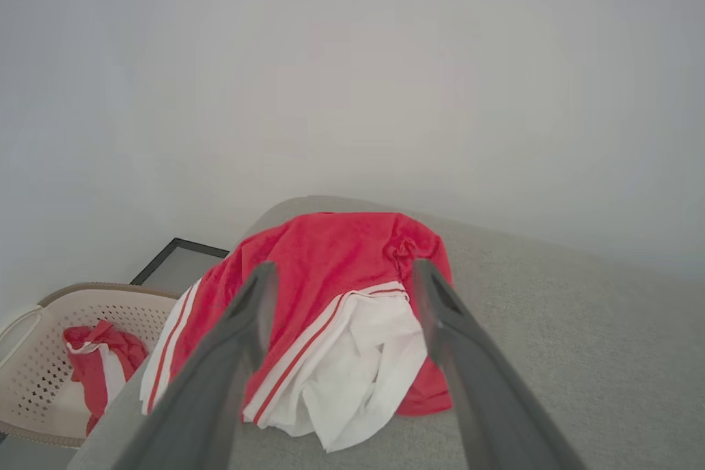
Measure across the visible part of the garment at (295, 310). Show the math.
Physical size ≈ 18.8 cm
Edge pixels: (295, 218), (295, 435)
Size in the image = 435 - 218 = 217 px
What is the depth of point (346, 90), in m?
0.50
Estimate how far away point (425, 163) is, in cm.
53.8
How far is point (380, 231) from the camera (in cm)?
33.0
